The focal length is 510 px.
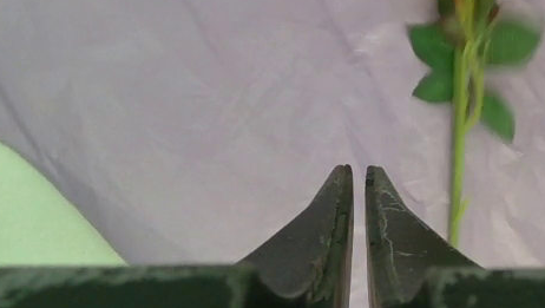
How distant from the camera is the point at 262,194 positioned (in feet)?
0.872

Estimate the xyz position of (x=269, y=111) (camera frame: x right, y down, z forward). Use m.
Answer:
(-0.001, -0.022, 0.268)

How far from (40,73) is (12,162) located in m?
0.043

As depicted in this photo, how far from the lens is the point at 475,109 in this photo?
285 millimetres

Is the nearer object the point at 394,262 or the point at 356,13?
the point at 394,262

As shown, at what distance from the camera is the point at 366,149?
277 mm

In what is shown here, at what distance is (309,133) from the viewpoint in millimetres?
272

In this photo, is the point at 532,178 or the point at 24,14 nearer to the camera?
the point at 24,14

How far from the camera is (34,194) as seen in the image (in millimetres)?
258

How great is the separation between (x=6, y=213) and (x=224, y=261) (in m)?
0.100

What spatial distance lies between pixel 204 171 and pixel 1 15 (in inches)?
4.63

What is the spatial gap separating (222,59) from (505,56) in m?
0.168

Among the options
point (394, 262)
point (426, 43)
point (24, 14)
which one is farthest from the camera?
point (426, 43)

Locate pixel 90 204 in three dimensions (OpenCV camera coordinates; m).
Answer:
(-0.084, 0.023, 0.259)

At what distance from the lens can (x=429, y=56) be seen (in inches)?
11.19

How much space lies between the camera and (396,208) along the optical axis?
0.106 metres

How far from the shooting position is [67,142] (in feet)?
0.842

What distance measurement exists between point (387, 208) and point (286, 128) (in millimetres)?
167

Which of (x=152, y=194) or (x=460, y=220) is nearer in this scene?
(x=152, y=194)

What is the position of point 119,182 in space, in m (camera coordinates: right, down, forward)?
(-0.071, 0.013, 0.258)

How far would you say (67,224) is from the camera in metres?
0.260

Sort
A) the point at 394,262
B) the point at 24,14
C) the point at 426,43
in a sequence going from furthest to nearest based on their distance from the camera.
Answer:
1. the point at 426,43
2. the point at 24,14
3. the point at 394,262

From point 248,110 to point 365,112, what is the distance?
65 millimetres
